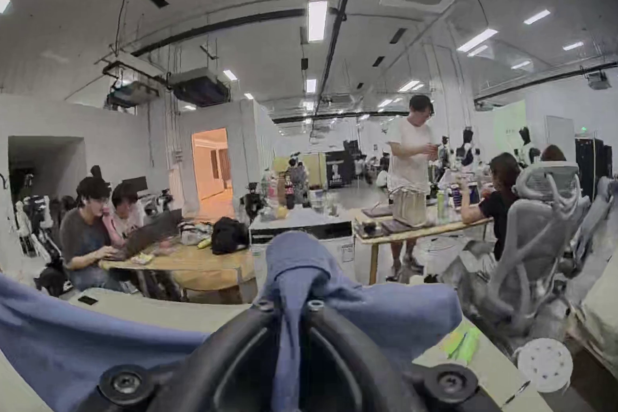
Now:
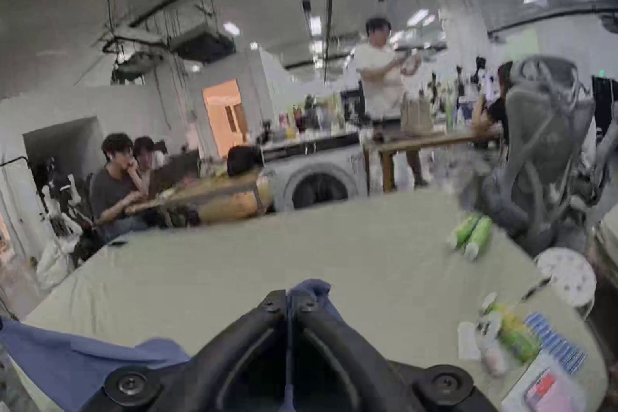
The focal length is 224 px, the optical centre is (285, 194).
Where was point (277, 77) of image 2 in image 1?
[266, 129]
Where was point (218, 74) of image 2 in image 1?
[209, 119]
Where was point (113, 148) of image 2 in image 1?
[89, 192]
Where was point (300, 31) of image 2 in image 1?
[294, 87]
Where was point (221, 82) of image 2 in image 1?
[211, 128]
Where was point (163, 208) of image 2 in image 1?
[139, 271]
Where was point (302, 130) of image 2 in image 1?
[291, 206]
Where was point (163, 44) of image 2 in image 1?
[162, 79]
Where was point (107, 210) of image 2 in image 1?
[79, 257]
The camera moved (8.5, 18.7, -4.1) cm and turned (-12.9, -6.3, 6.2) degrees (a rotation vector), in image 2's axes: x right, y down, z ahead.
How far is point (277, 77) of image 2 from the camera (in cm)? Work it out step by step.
Match in image 1: (266, 129)
Lens distortion: too large to triangulate
Estimated depth: about 655.6 cm
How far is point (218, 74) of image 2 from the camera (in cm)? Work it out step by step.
Match in image 1: (209, 119)
Lens distortion: too large to triangulate
Estimated depth: about 553.6 cm
